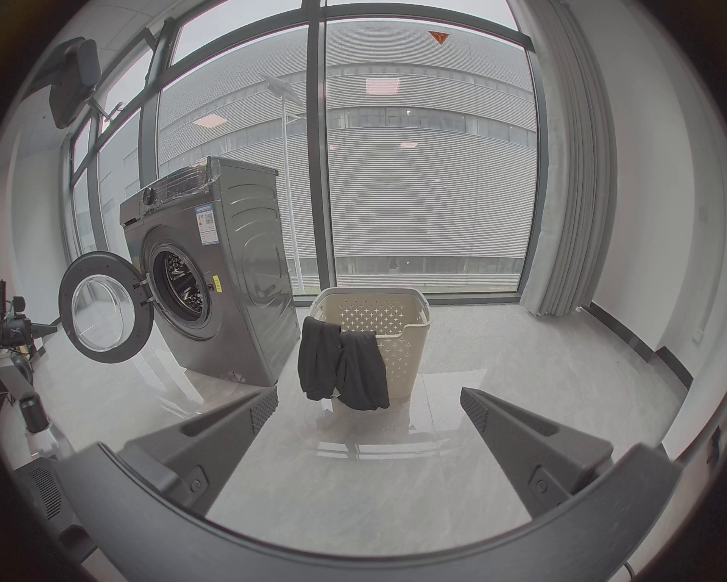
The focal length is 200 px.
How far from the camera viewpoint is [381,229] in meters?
1.203

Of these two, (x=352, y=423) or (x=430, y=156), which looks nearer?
(x=352, y=423)

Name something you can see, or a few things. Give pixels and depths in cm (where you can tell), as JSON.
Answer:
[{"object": "curtain", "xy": [568, 190]}, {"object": "basket", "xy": [394, 318], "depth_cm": 79.3}]

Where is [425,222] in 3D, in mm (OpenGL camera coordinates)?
(389, 430, -1173)

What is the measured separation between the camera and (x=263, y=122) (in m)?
0.899

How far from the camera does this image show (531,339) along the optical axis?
0.898 metres

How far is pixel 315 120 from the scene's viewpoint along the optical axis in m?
0.804

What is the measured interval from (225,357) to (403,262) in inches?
44.24

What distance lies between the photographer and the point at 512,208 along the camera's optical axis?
3.589 feet

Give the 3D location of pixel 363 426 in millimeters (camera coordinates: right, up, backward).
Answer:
(-1, -459, -585)

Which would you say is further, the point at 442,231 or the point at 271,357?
the point at 442,231

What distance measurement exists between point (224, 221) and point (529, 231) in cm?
176.1

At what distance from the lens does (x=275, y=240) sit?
0.757 meters

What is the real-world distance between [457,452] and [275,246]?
0.991 metres

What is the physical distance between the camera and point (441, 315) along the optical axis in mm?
1202

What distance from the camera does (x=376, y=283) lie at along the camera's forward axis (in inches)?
53.50

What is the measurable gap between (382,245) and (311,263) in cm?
49.3
